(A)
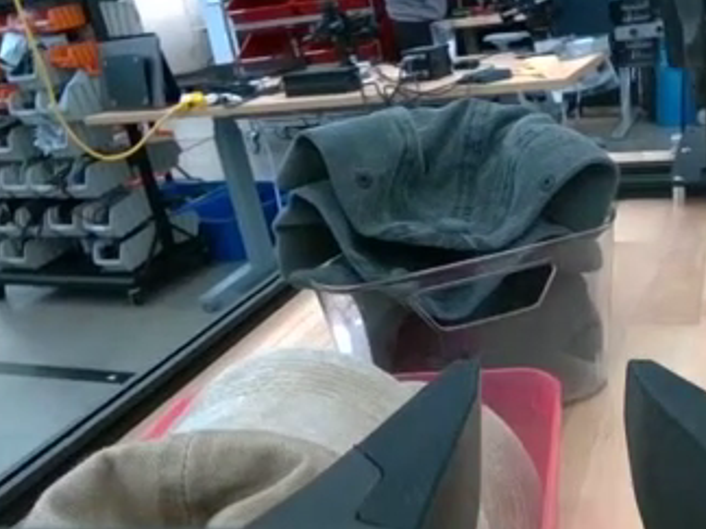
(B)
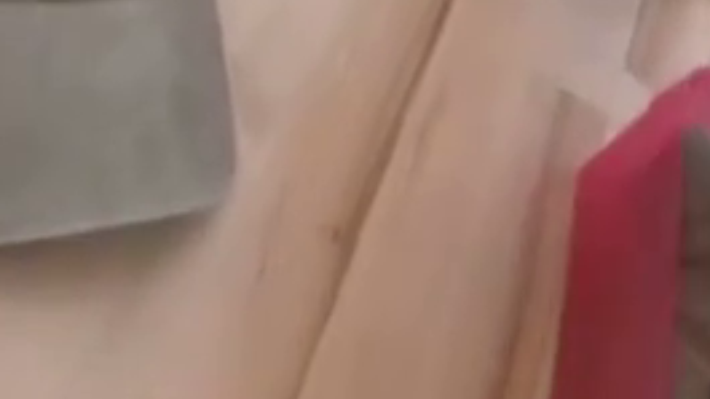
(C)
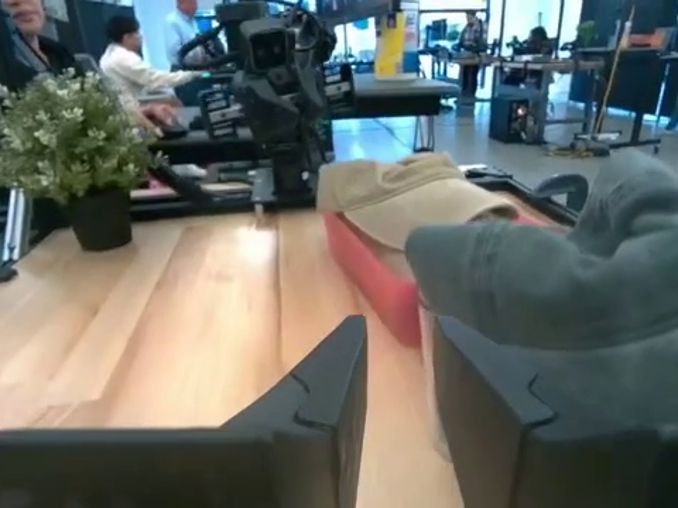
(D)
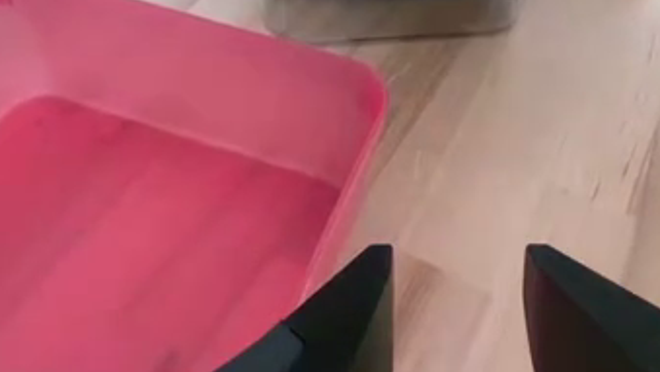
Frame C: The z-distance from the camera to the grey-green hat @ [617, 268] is 18.7 cm.
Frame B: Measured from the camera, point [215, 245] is 32.0 cm away.
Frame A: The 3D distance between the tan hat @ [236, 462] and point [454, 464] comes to 15.1 cm.
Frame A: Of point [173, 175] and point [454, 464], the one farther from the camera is point [173, 175].
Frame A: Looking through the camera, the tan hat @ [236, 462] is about 21.6 cm away.
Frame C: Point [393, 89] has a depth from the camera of 102.6 cm.
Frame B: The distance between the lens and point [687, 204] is 31.6 cm.
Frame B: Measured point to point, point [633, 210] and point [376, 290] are 10.8 cm apart.
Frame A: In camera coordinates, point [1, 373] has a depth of 292.7 cm.
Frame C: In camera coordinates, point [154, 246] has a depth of 62.7 cm.
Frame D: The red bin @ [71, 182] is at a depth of 28.6 cm.
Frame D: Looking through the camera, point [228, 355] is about 24.1 cm away.
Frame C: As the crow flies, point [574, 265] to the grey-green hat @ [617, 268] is 1.7 cm.
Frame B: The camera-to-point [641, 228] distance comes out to 35.1 cm.
